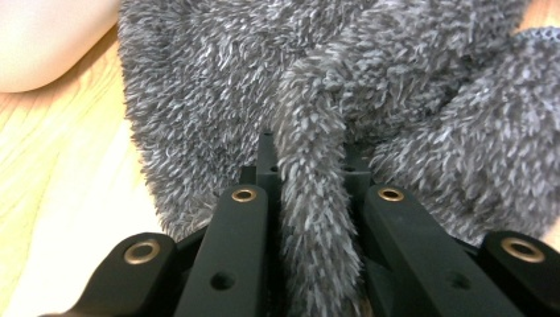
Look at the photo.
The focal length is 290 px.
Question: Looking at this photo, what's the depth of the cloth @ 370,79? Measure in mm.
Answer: About 95 mm.

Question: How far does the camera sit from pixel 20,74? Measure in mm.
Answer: About 133 mm.

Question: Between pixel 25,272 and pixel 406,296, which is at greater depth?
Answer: Pixel 25,272.

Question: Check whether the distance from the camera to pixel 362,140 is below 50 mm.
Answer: No.

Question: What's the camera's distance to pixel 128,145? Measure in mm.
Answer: About 123 mm.

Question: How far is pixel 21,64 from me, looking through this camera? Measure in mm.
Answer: About 130 mm.

